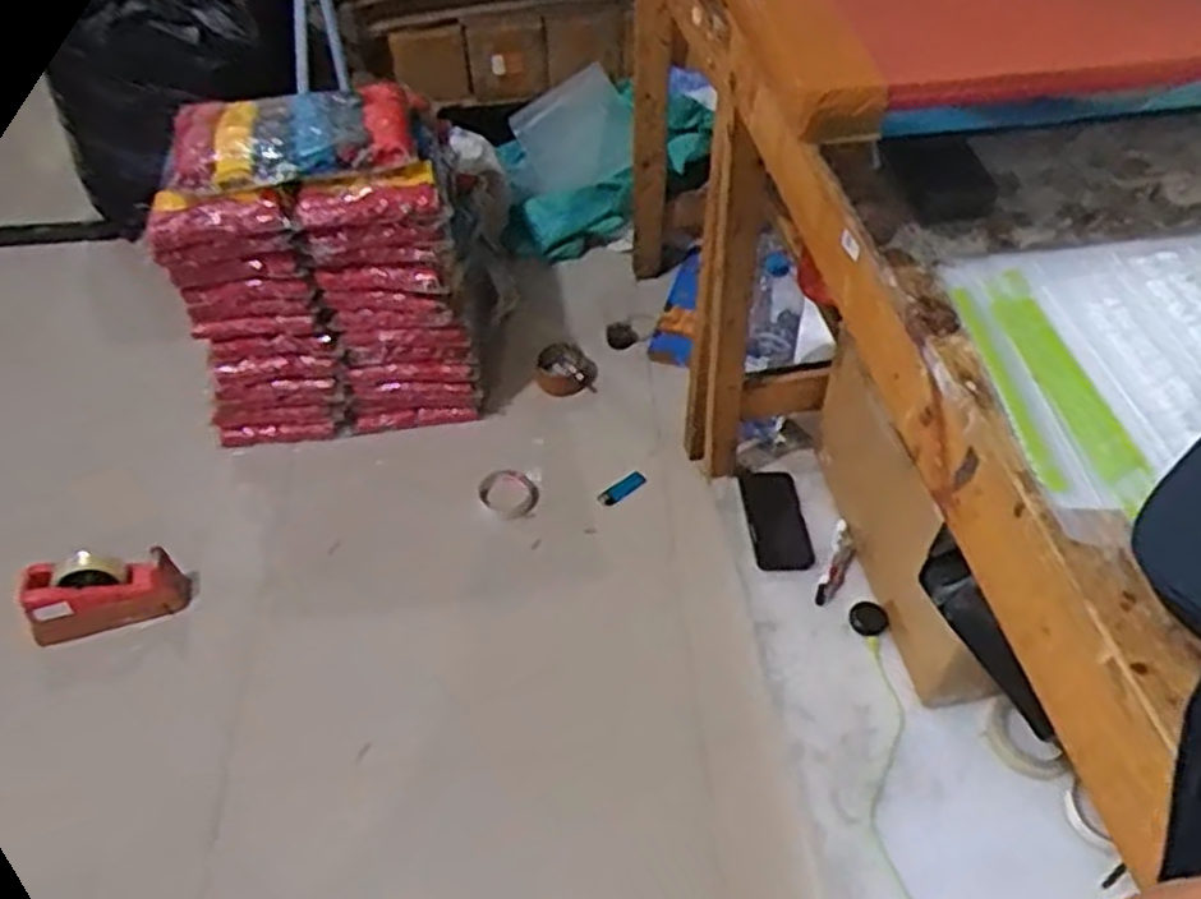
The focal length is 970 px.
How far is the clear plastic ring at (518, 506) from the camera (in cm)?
149.6
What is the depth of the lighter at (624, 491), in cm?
149.9
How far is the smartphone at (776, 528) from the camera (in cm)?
139.7
